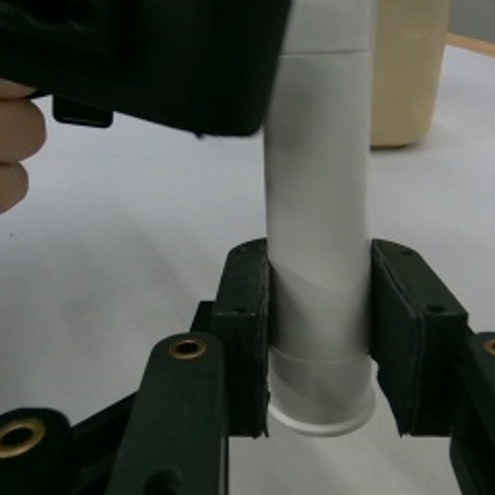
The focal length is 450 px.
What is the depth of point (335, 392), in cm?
9.1
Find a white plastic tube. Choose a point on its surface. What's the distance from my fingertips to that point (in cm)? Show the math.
Where the fingertips would meet: pixel (317, 273), depth: about 11.2 cm
White plastic tube: pixel (316, 128), depth: about 7.3 cm
Forward = object depth - fingertip depth = 7.3 - 11.2 = -3.9 cm
Right of the fingertips: about -0.3 cm
Down from the fingertips: about -2.6 cm
Total distance = sqrt(forward^2 + right^2 + down^2) = sqrt((-3.9)^2 + (-0.3)^2 + (-2.6)^2) = 4.7 cm
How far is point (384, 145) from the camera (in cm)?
29.4
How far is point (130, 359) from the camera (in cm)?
18.2
